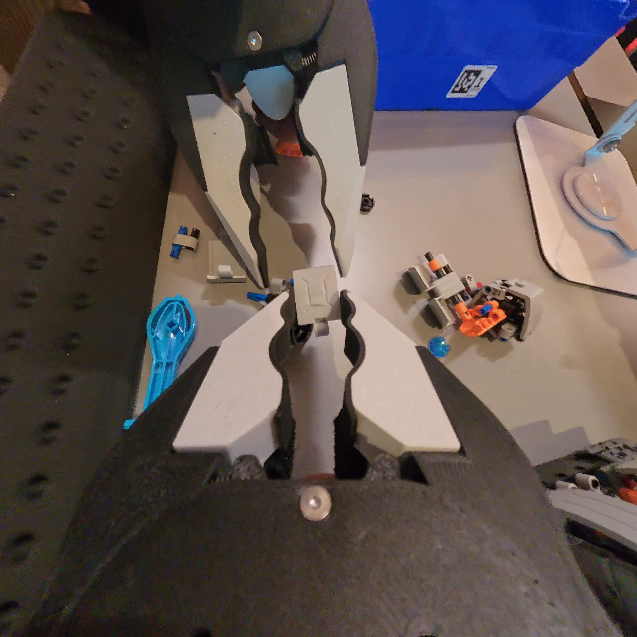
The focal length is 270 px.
In this photo, of pixel (x=421, y=358) and pixel (x=179, y=472), the more distant one is pixel (x=421, y=358).
The distance from the camera to pixel (x=9, y=571) is 0.106 meters.
Weighing pixel (x=238, y=47) against pixel (x=494, y=371) for camera distance, the nearer is pixel (x=238, y=47).
Of the pair pixel (x=614, y=261) and pixel (x=34, y=491), the one farther out is pixel (x=614, y=261).
distance from pixel (x=614, y=261) to pixel (x=238, y=47) is roughly 0.383 meters
